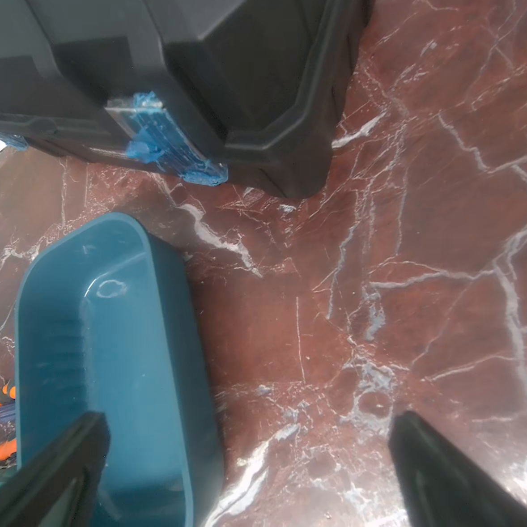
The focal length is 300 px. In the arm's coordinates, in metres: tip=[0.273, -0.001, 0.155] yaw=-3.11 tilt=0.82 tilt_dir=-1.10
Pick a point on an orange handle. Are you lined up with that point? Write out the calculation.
Orange handle: at (2, 451)
Spot straight below the gripper: (330, 378)
Error right in the image ~ -0.353 m
Error up in the image ~ -0.086 m
Image right, in the arm's axes = (cos(yaw), sin(yaw)) = (cos(-3.11), sin(-3.11)) = (-1.000, -0.032)
Image up, in the arm's axes = (-sin(yaw), cos(yaw)) = (0.032, -1.000)
Move = error right * image right + error up * image up = -0.353 * (-1.000, -0.032) + (-0.086) * (0.032, -1.000) = (0.350, 0.097) m
New position = tip + move = (0.273, -0.001) + (0.350, 0.097) = (0.623, 0.096) m
Length of the move = sqrt(0.350**2 + 0.097**2) = 0.363 m
Lined up (within 0.02 m)? 0.363 >= 0.02, so no
